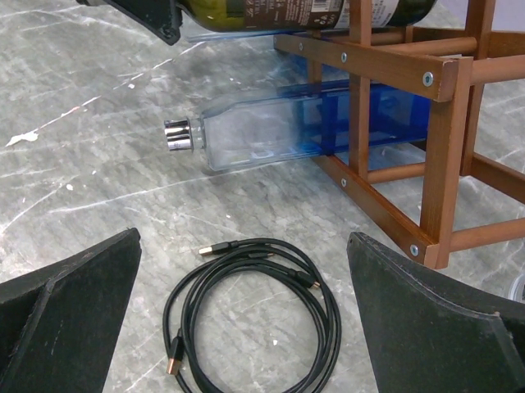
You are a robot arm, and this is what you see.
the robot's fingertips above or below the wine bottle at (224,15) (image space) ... below
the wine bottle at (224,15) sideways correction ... left 0.02 meters
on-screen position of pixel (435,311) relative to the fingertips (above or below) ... below
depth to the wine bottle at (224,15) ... 0.28 meters
